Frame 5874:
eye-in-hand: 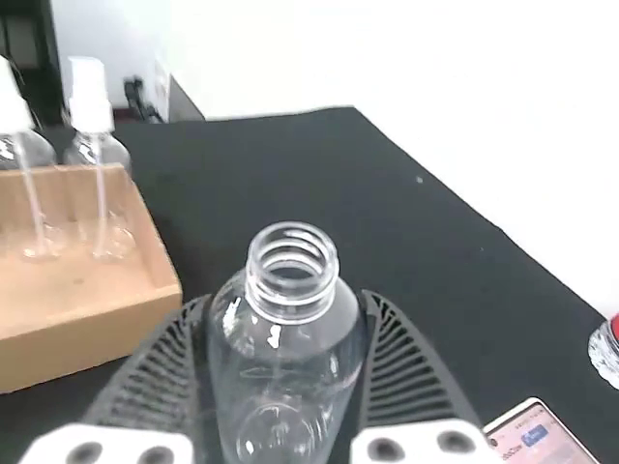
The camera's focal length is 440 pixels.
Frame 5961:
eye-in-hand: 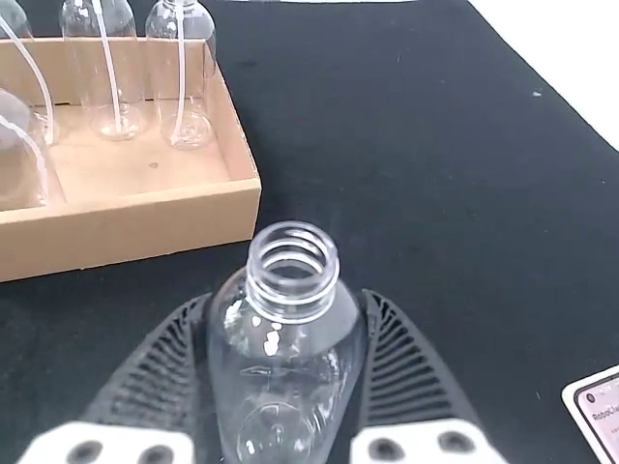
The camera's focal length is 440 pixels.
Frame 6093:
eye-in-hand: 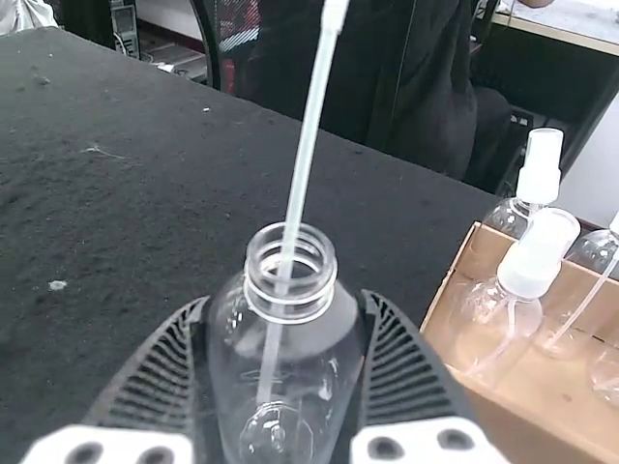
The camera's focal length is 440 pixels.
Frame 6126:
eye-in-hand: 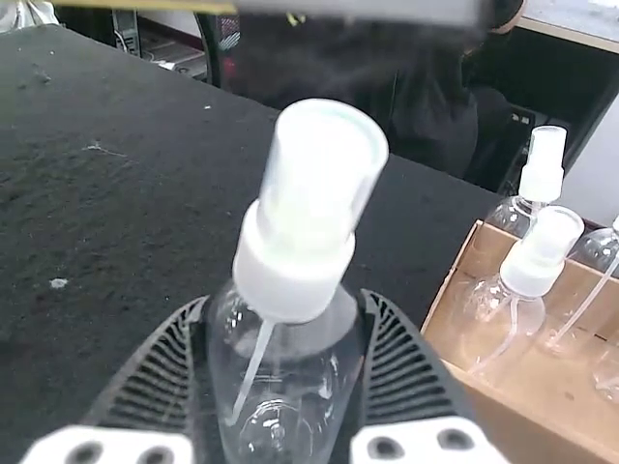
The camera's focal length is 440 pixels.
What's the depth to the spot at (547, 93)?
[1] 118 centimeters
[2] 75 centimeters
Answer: [1]
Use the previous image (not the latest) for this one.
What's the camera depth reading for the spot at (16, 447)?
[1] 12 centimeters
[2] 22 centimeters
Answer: [2]
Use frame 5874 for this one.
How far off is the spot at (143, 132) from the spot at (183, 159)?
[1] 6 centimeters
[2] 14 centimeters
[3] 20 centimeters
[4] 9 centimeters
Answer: [1]
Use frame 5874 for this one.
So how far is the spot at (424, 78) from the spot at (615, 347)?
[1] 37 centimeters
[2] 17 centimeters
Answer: [1]
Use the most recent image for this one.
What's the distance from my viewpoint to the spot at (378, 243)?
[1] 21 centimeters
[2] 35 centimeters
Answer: [2]
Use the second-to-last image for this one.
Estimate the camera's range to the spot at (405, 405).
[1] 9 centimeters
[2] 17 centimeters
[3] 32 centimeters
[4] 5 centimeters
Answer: [1]
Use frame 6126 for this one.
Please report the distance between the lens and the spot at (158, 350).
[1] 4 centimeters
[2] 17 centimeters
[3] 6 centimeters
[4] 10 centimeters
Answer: [4]
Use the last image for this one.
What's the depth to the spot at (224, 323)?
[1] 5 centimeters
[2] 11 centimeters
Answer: [2]
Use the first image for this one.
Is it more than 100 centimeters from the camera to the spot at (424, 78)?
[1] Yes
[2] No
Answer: [2]
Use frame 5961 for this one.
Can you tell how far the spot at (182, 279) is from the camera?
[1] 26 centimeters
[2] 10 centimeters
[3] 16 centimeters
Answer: [1]
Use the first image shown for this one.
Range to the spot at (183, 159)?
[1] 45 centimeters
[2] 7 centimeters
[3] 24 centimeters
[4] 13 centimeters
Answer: [1]
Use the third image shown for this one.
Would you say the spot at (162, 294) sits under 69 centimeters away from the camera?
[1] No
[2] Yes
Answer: [2]
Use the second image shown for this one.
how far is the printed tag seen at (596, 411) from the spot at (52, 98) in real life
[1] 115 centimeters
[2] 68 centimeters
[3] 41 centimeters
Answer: [3]
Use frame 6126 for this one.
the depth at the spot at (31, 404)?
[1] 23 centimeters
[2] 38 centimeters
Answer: [1]
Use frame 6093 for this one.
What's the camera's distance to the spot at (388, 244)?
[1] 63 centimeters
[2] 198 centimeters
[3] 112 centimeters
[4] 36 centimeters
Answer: [4]
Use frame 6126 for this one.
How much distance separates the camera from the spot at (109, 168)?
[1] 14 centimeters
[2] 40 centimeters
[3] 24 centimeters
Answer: [2]
